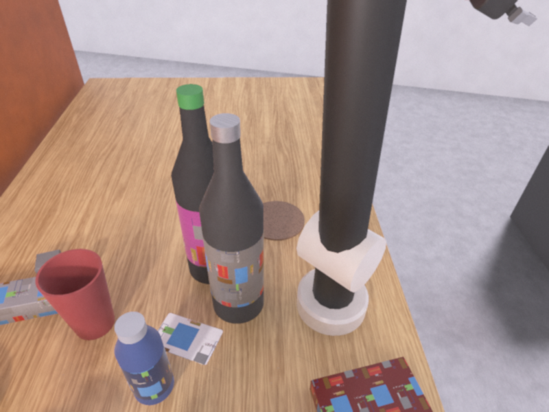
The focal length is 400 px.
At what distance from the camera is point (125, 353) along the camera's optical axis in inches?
16.33

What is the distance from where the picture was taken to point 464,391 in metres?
1.434

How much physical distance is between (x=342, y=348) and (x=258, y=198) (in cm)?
24.2

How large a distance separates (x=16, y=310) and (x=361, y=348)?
1.558 feet

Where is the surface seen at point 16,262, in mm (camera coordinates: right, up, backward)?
(-417, -92, -645)

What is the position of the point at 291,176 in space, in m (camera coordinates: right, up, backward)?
(0.036, 0.061, -0.830)

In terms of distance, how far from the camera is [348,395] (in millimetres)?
469

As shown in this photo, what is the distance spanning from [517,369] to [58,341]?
1.594 m

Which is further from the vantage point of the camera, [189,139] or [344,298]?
[344,298]

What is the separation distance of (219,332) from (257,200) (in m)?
0.214

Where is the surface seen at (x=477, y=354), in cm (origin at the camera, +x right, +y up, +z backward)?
(78.2, -57.3, -154.1)

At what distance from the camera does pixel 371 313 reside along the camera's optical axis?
0.582 metres

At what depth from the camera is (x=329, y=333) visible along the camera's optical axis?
548mm

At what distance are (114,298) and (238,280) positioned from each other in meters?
0.218

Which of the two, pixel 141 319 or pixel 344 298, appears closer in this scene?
pixel 141 319

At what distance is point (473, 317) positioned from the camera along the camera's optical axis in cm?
166.6

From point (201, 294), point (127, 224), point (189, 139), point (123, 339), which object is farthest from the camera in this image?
point (127, 224)

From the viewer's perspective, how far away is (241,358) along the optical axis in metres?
0.527

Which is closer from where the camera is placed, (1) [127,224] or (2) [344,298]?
(2) [344,298]

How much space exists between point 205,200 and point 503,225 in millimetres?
2081

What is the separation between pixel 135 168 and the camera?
33.24 inches

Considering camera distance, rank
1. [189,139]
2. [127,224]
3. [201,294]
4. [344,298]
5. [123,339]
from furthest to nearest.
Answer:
1. [127,224]
2. [201,294]
3. [344,298]
4. [189,139]
5. [123,339]

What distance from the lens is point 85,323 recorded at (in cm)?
51.2
